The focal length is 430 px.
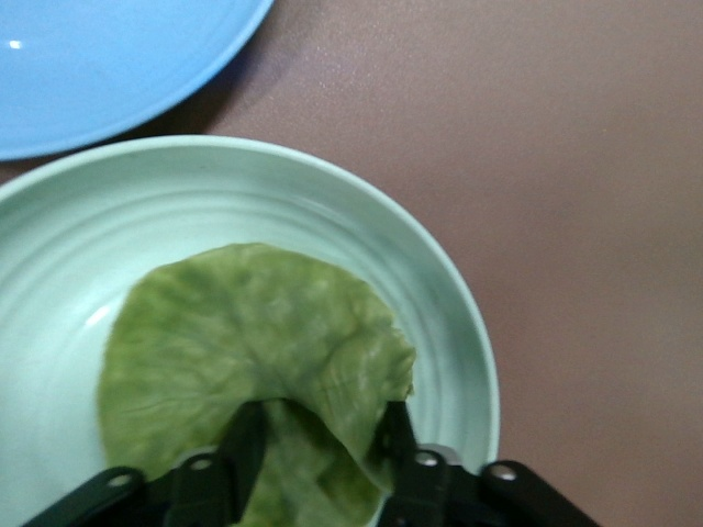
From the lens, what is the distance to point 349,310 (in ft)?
0.454

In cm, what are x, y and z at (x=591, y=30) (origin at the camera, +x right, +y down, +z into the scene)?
(10.5, -10.4, 18.6)

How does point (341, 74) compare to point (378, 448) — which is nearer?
point (378, 448)

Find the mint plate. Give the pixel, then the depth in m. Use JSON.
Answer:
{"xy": [461, 329], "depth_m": 0.162}

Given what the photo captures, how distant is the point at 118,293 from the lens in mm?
135

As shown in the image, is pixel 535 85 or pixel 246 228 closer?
pixel 246 228

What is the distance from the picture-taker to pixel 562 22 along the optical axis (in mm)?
183

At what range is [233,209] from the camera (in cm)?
14.0

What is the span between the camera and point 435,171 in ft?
0.564

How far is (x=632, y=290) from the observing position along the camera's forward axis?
198 mm

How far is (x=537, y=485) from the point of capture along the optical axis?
0.102 meters

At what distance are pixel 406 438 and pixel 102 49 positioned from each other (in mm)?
151

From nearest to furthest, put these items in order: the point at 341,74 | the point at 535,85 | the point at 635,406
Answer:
the point at 341,74 → the point at 535,85 → the point at 635,406

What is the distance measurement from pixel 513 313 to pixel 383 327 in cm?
7.5

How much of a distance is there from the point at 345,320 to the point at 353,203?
0.136 ft

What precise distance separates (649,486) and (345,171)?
0.211 meters

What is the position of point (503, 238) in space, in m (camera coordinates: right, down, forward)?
(0.064, -0.011, 0.181)

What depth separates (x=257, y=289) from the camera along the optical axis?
0.136 m
